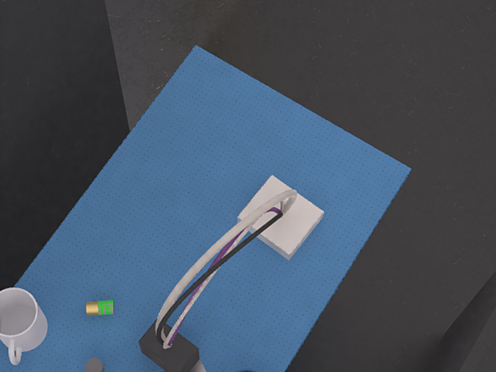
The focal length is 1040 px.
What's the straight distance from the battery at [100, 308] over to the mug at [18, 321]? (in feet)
Approximately 0.5 ft
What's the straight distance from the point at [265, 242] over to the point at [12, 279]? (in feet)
Approximately 3.1 ft
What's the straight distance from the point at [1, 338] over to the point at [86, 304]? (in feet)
Approximately 0.6 ft
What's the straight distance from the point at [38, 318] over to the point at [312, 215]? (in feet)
Approximately 1.8 ft
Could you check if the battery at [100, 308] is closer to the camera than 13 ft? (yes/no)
Yes
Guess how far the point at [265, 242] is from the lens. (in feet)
Approximately 6.6 ft
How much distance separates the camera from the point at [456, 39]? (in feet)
Approximately 10.2 ft
